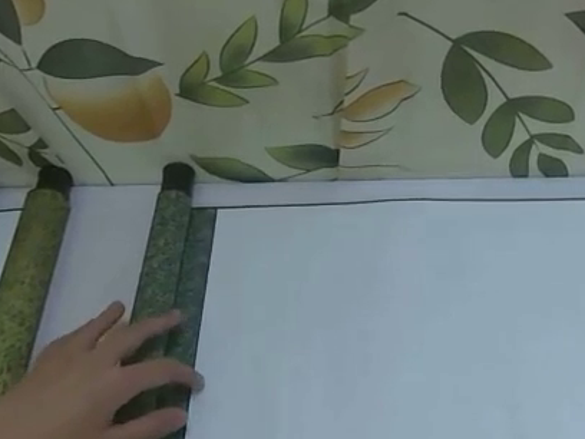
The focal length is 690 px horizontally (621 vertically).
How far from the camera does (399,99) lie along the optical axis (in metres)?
0.60

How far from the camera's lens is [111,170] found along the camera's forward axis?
697 mm

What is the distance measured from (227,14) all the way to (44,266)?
0.953 ft

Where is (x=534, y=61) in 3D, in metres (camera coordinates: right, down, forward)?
(0.202, -0.146, 0.554)

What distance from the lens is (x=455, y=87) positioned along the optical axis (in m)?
0.58

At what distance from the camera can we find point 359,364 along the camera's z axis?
0.54m

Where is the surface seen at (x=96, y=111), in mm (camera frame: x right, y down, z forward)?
(-175, -109, 635)

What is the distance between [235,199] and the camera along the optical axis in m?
0.69

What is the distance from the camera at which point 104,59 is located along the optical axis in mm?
579

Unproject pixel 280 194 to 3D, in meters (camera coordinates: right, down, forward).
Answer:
(-0.011, -0.028, 0.686)

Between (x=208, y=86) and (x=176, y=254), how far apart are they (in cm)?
16.7

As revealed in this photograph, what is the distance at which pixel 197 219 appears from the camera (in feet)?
2.21

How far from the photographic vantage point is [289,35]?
0.56 m

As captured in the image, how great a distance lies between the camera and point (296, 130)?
0.64m
